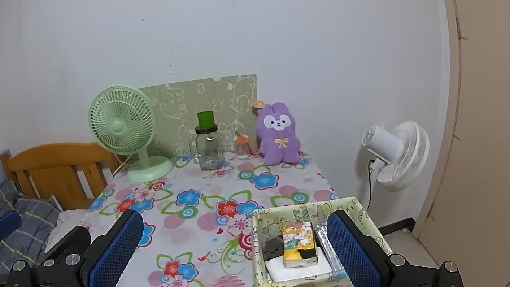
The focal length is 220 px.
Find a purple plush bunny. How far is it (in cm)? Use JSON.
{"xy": [275, 125], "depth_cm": 72.9}
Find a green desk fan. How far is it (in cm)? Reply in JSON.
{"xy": [122, 117], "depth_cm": 56.7}
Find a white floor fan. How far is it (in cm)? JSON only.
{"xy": [401, 151], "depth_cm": 66.3}
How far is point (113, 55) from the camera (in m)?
0.702
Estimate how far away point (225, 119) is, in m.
0.823
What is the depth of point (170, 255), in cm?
40.4
